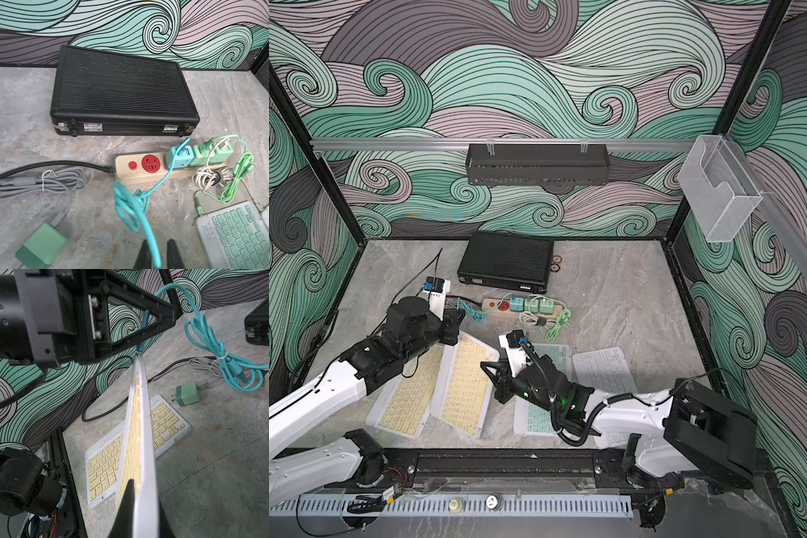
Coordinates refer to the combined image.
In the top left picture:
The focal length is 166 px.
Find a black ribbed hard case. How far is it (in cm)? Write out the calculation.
Position in the image: (120, 84)
Endpoints: (53, 88), (197, 110)
Size in pixels = sqrt((197 - 53)^2 + (110 - 88)^2) = 146 px
True size ≈ 29.1 cm
Depth = focal length * true size / size in pixels = 166 * 29.1 / 146 = 33.1 cm
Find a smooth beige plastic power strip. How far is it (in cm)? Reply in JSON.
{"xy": [124, 164], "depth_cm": 30.5}
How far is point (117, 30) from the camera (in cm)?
44.8
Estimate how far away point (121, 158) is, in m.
0.311
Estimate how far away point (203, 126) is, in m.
0.456
